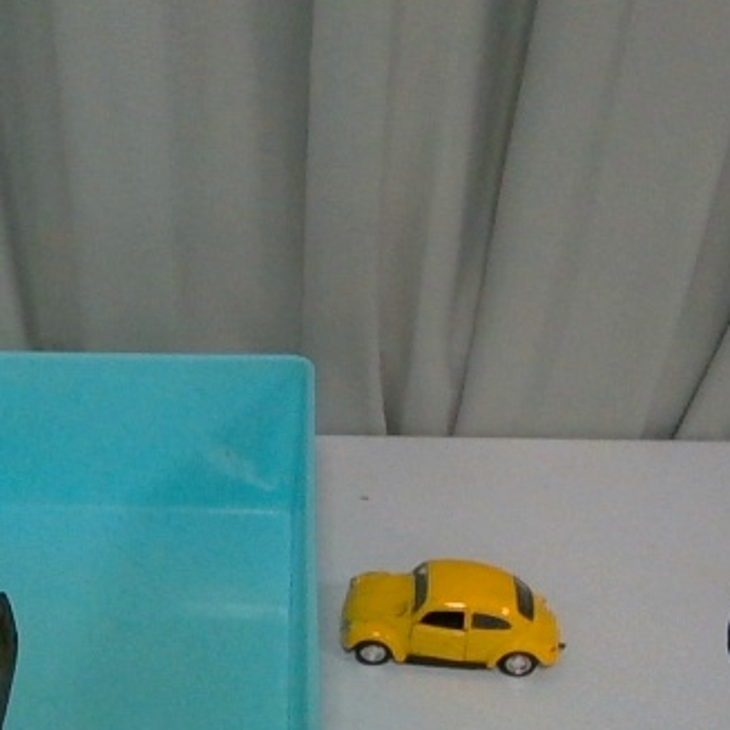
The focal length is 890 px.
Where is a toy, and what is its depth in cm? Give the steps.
Position in the image: (445, 610)
Edge pixels: (345, 607), (557, 623)
Size in pixels = √((557 - 345)² + (623 - 607)²) = 213 px
Physical size ≈ 9.6 cm
Depth = focal length · physical size / size in pixels = 890 · 9.6 / 213 = 40.1 cm
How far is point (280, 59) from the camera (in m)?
0.454
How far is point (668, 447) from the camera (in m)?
0.584
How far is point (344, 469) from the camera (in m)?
0.554
